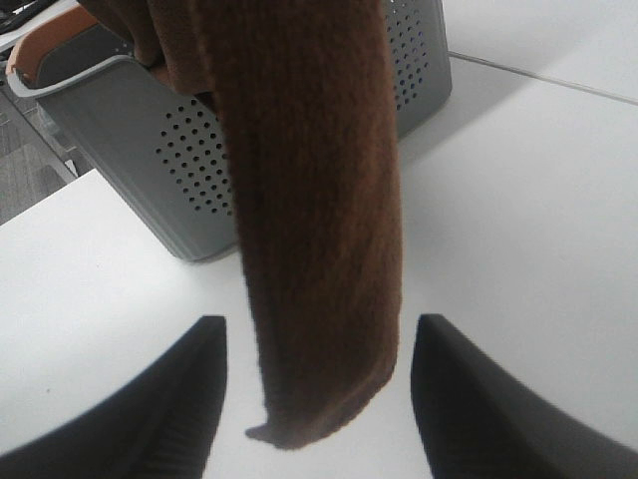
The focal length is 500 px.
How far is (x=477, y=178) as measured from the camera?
0.403m

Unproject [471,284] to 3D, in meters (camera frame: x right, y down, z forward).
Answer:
(0.102, 0.042, 0.337)

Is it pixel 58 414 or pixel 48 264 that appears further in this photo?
pixel 48 264

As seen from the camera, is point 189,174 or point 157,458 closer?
point 157,458

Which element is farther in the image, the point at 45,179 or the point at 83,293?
the point at 45,179

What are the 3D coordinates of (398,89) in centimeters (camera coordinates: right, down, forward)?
(6.9, -11.7, 43.9)

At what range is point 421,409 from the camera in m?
0.113

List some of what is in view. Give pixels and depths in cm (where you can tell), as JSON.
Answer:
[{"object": "brown handle", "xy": [51, 45], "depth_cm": 47.6}, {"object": "towel", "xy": [319, 229]}]

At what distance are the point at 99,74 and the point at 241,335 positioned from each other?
0.679ft

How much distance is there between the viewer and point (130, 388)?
0.082 metres

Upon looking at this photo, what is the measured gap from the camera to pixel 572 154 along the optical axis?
385 mm

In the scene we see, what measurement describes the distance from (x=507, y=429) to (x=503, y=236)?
30.2 cm

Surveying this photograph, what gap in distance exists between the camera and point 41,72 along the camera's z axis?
45.8 cm

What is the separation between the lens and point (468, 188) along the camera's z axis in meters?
0.399

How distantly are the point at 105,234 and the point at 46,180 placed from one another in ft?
7.777

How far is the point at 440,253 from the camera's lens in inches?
14.30

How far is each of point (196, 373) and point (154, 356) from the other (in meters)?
0.330

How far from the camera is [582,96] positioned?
1.394 ft
